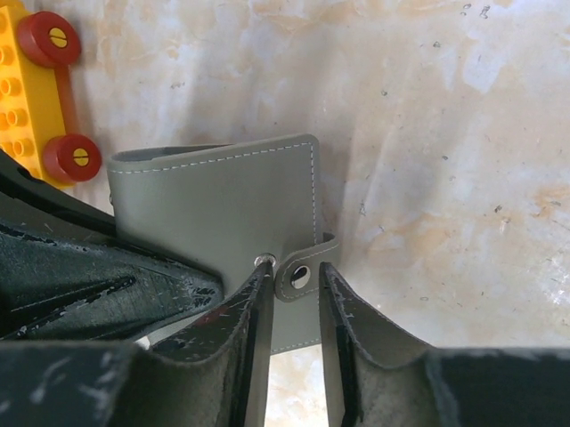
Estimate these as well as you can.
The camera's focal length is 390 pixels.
How far does the spot at (362, 382) lie from the point of view of this shot, in inches?
approx. 1.9 inches
Along the camera's viewing axis, how much farther is the spot at (191, 163) than the spot at (330, 313), in inches?
approx. 1.5 inches
I'd like the distance from the camera to the spot at (35, 371). [inches]
approx. 1.3 inches
How far does the spot at (55, 312) lie from the point of view of this shot, in inches?
approx. 5.2 inches
Guess how far the spot at (546, 60) is from the lens. [inches]
approx. 5.1 inches
How far apart are the spot at (333, 86) and the spot at (330, 313) in real space, point to point, in inches?
approx. 4.2 inches
For this image, determine the depth of the spot at (333, 86). [inches]
approx. 6.5 inches
how far away is the spot at (55, 312) from the spot at (191, 163)
[inches]
approx. 2.7 inches
